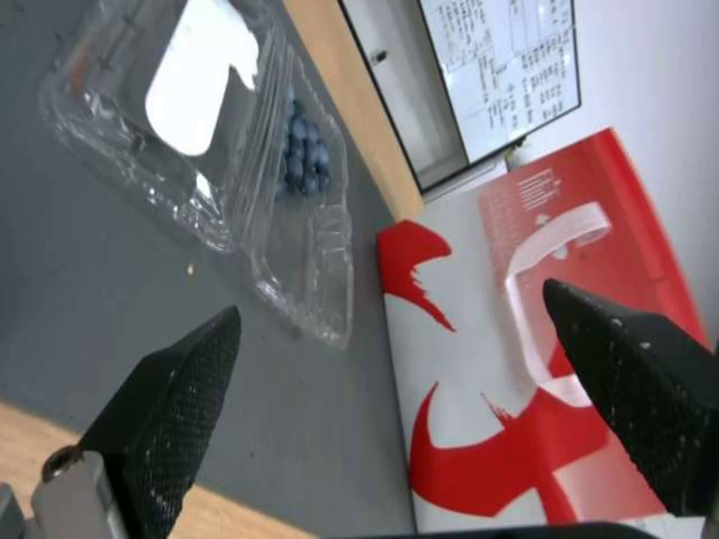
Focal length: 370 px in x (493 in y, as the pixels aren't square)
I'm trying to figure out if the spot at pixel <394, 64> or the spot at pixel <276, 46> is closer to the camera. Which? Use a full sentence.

Of the spot at pixel <394, 64> and the spot at pixel <276, 46>, nearest the camera position is the spot at pixel <276, 46>.

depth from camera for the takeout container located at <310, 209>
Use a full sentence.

The camera's distance to the takeout container located at <310, 209> comes out to 361 mm.

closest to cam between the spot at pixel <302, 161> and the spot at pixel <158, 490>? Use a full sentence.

Of the spot at pixel <302, 161> and the spot at pixel <158, 490>, the camera is closer to the spot at pixel <158, 490>.

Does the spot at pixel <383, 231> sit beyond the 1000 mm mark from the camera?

no

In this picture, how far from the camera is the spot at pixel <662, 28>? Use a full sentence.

From the viewpoint of this photo, the spot at pixel <662, 28> is 2335 mm away.

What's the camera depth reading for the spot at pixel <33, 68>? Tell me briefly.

The spot at pixel <33, 68> sits 165 mm from the camera.

